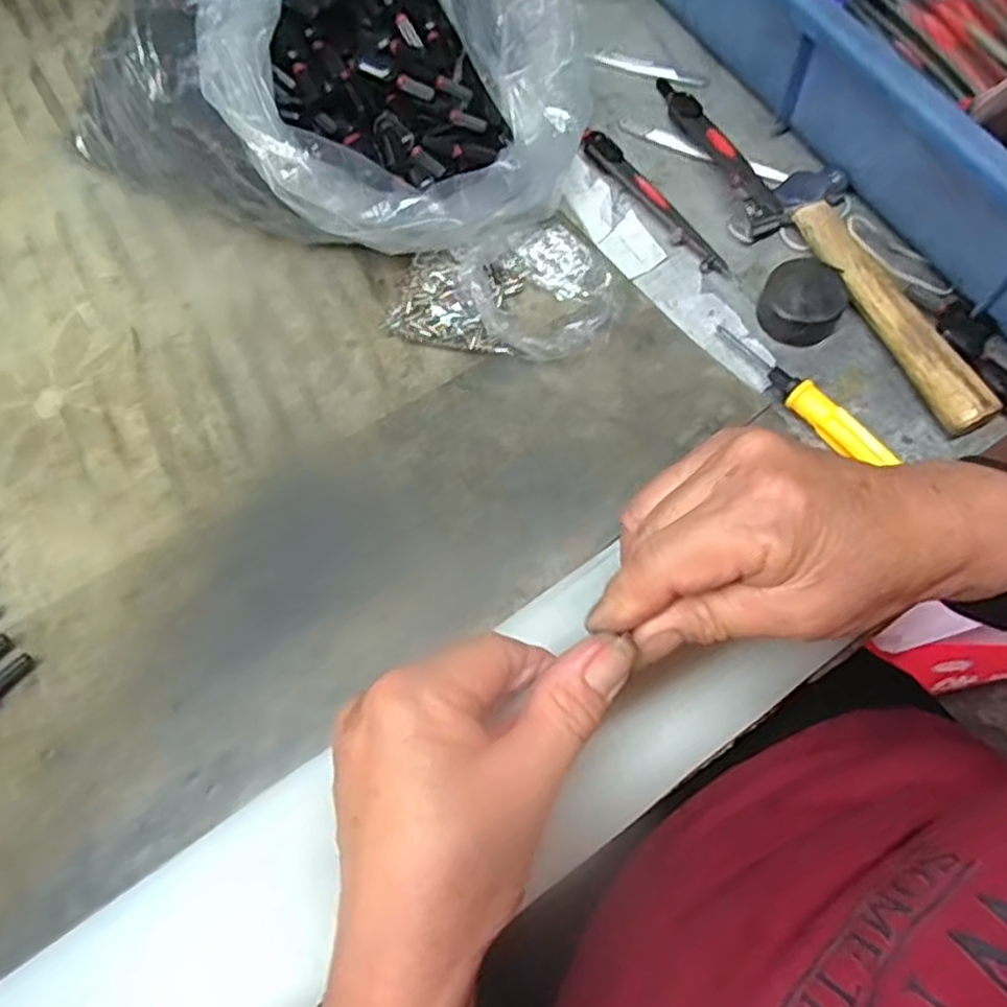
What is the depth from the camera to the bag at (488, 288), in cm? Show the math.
Edges: (388, 328), (610, 269)
Physical size across the view ≈ 11.4 cm
Apparent size = √((610 − 388)² + (328 − 269)²) = 230 px
Focal length ≈ 770 px
Depth = focal length × physical size / apparent size = 770 × 11.4 / 230 = 38.2 cm
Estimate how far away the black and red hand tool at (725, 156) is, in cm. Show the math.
Edges: (662, 78), (756, 241)
Physical size across the view ≈ 10.1 cm
Apparent size = √((756 − 662)² + (241 − 78)²) = 188 px
Depth = focal length × physical size / apparent size = 770 × 10.1 / 188 = 41.4 cm
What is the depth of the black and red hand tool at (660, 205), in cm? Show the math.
Edges: (587, 130), (720, 274)
Physical size across the view ≈ 10.5 cm
Apparent size = √((720 − 587)² + (274 − 130)²) = 196 px
Depth = focal length × physical size / apparent size = 770 × 10.5 / 196 = 41.2 cm
